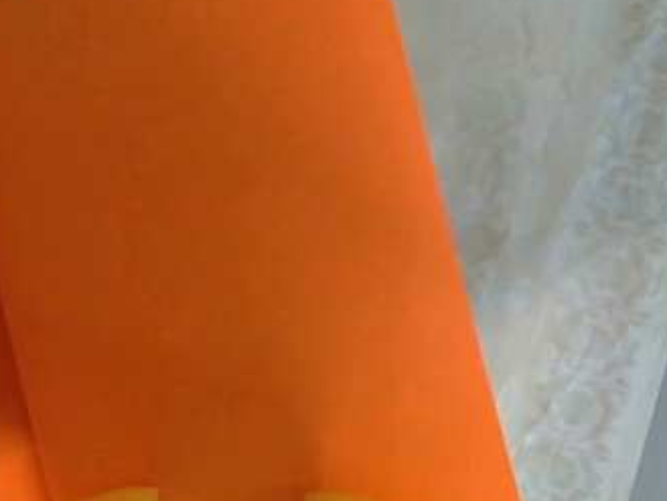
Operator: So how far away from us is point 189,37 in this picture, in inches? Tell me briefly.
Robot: The camera is separated from point 189,37 by 3.1 in.
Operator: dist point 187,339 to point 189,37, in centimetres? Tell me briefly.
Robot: A straight line from point 187,339 to point 189,37 would be 3.2 cm long.
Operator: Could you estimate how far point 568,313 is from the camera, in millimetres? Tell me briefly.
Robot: Measured from the camera, point 568,313 is 319 mm away.
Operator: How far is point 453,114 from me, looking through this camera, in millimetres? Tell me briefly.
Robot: Point 453,114 sits 188 mm from the camera.
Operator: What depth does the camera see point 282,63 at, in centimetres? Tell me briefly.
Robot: The distance from the camera to point 282,63 is 8.0 cm.
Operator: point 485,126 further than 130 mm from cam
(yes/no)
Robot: yes
